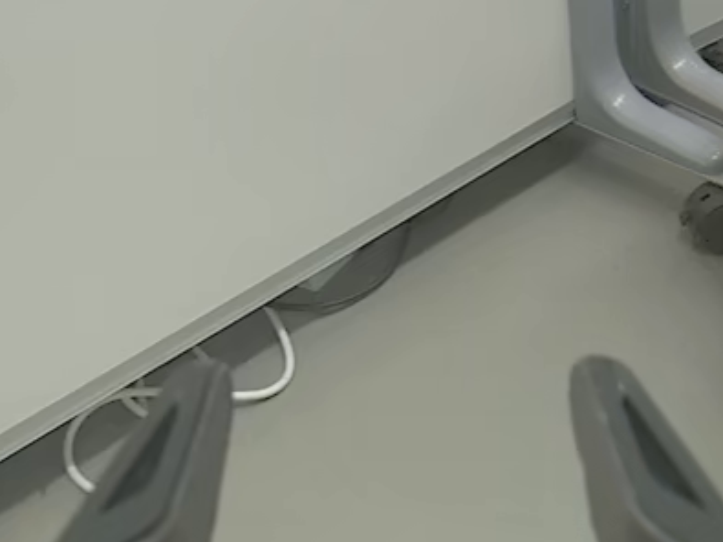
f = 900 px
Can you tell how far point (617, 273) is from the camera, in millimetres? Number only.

738

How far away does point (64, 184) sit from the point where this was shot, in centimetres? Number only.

58.5

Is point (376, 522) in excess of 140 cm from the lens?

No

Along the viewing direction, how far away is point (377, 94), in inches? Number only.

26.9

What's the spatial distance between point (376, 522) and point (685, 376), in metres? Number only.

0.251

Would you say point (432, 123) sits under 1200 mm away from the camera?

Yes

